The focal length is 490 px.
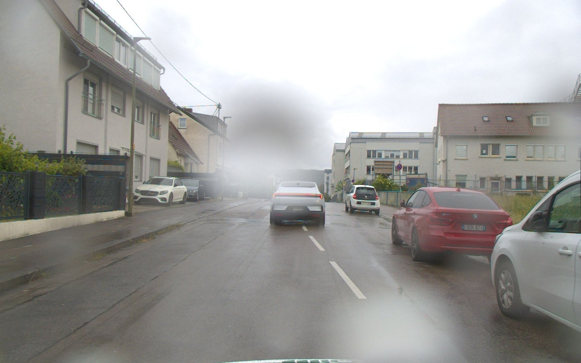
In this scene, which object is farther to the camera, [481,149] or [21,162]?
[481,149]

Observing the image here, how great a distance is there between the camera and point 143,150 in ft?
98.3

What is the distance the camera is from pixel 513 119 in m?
52.7

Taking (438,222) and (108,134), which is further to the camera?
(108,134)

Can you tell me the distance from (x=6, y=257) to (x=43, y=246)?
1.48 m

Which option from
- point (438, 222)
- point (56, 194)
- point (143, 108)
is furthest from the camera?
point (143, 108)

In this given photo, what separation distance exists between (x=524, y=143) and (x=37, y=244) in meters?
49.5

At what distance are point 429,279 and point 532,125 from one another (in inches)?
1893

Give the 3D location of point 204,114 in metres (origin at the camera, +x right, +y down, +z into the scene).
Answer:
(-10.36, -6.99, 55.88)

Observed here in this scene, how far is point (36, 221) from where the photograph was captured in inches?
457

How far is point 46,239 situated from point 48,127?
10261 millimetres

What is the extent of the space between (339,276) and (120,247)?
18.8ft

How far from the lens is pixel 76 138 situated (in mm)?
21208

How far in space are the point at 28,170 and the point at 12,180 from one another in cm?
70

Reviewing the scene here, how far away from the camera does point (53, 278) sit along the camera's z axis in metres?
7.91

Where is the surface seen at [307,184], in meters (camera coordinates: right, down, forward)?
(0.43, 0.21, 16.95)

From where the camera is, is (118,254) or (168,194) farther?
(168,194)

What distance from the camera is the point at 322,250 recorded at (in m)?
11.0

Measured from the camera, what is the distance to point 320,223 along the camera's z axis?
16.9 m

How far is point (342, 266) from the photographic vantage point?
871cm

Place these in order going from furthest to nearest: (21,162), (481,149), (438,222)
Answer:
(481,149), (21,162), (438,222)

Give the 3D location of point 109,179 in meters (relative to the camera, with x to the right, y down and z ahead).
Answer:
(-6.15, 0.04, 16.16)

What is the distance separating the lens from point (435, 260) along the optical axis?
379 inches
